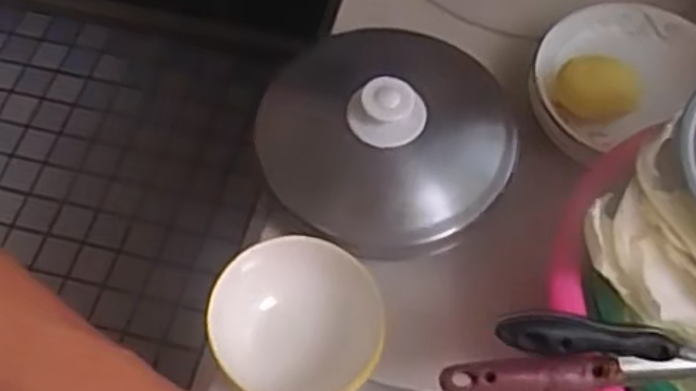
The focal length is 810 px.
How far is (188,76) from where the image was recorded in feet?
5.679

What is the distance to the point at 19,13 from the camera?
1.766 metres

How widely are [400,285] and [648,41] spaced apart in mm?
335

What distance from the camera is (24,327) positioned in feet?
1.303

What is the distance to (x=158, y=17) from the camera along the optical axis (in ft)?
5.660

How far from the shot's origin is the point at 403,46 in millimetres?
770

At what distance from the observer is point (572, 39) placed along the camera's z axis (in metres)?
0.765

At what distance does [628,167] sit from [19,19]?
1.540m

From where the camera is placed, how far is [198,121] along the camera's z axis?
1.765 metres

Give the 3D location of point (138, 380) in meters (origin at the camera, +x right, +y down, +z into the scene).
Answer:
(-0.104, 0.092, 0.404)

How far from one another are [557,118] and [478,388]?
298 millimetres

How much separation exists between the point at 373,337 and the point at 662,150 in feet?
0.832

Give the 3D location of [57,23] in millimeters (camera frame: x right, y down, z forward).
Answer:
(-640, -379, 1764)

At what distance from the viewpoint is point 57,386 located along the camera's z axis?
0.394 m

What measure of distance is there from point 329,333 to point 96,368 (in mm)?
259

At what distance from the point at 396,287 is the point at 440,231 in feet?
0.200

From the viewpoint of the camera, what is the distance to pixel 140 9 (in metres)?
1.725

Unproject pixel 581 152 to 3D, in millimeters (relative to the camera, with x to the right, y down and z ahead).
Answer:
(208, -38, 730)
